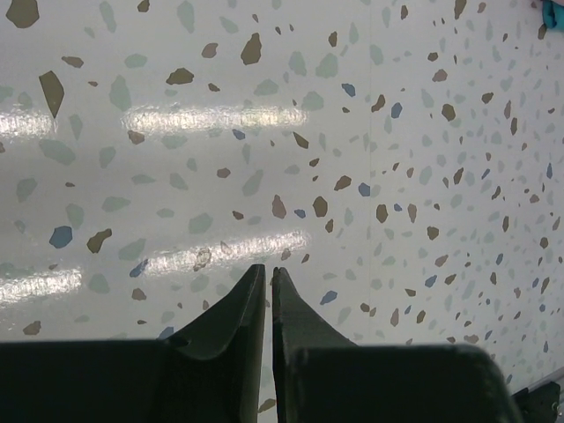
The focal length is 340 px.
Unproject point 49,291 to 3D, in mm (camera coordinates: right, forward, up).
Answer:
(-158, 226, -51)

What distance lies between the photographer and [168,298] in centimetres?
26.1

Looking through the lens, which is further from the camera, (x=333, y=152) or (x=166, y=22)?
(x=333, y=152)

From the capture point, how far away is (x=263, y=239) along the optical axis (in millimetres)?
287

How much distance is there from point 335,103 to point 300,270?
14.8cm

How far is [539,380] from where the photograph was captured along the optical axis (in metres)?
0.532

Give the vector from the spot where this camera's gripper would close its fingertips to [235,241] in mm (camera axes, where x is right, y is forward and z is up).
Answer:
(-34, 129, 2)

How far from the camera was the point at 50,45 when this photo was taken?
0.205 meters

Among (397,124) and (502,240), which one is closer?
(397,124)

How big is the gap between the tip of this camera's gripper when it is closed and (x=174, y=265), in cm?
13.6

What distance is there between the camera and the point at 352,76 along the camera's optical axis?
29.8 centimetres

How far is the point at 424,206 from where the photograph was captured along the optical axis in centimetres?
36.1

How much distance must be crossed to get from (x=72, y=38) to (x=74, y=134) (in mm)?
58

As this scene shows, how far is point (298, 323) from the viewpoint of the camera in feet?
0.273

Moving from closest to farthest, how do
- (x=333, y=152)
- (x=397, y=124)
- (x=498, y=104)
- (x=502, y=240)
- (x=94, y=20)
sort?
1. (x=94, y=20)
2. (x=333, y=152)
3. (x=397, y=124)
4. (x=498, y=104)
5. (x=502, y=240)

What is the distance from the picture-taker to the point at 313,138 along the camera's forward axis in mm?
291

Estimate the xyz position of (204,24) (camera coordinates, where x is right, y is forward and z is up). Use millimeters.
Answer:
(-58, 239, 134)

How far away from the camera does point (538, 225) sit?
1.506ft

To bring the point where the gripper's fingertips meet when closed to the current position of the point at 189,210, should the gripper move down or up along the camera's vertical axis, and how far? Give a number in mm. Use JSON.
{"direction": "up", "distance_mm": 28}

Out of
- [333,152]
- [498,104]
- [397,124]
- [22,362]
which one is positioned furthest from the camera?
[498,104]

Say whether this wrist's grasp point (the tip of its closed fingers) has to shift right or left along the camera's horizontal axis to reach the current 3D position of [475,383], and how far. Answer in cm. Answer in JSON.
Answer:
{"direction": "right", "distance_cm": 2.6}

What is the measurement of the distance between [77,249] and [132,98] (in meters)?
0.108

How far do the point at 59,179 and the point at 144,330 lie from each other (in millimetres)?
123

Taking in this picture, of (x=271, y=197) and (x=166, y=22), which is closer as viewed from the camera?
(x=166, y=22)

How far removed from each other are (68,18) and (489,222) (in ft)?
1.473

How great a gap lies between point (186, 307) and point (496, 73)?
400 mm

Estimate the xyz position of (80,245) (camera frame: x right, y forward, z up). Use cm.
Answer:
(-13.9, 22.9, -2.1)
